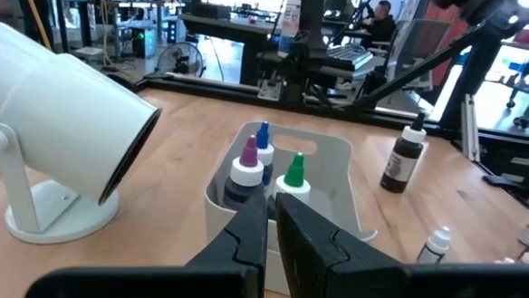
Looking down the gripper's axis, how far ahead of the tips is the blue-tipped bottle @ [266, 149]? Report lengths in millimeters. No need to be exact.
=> 170 millimetres.
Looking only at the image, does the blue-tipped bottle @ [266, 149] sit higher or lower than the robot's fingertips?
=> Higher.
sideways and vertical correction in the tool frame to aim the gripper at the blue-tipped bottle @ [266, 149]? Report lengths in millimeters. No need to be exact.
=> 14 millimetres right / 41 millimetres down.
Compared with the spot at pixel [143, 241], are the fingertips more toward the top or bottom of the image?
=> Top.
